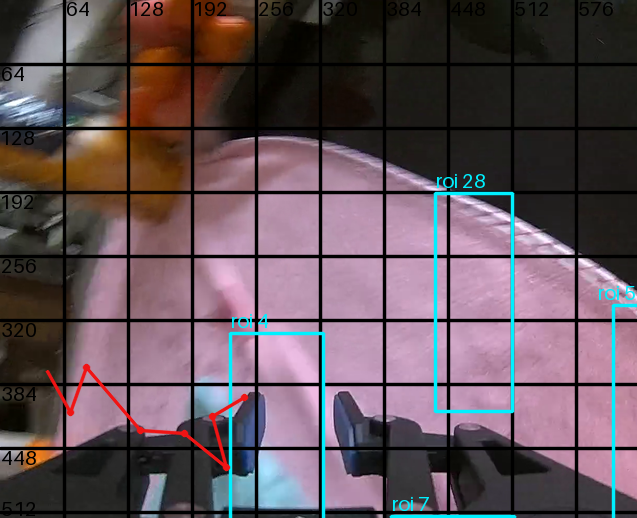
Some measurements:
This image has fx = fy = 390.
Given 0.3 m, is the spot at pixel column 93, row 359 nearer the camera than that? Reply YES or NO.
NO.
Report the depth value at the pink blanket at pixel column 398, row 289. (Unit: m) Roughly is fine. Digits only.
0.18
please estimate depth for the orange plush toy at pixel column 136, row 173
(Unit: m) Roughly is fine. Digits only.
0.32
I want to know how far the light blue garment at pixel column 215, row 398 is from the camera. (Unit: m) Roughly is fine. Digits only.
0.24
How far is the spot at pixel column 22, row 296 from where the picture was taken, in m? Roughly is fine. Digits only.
1.76
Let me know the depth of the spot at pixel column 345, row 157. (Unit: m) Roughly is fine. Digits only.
0.22
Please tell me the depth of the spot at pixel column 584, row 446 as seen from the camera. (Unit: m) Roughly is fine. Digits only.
0.11
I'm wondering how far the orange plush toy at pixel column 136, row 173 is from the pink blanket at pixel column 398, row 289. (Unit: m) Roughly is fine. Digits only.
0.26
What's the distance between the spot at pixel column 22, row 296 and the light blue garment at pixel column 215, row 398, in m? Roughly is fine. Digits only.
2.22
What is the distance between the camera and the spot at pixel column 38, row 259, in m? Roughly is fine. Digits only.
1.86
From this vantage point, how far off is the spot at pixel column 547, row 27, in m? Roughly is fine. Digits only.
0.15
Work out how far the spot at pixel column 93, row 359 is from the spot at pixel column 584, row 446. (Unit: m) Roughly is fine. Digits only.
0.55
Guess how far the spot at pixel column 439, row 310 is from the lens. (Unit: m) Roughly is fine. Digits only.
0.16
